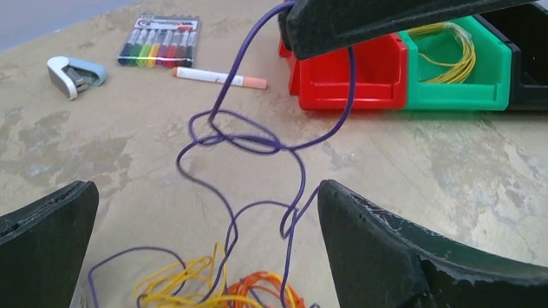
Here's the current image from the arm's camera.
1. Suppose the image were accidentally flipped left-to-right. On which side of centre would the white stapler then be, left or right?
right
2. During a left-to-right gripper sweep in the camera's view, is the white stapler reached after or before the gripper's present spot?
before
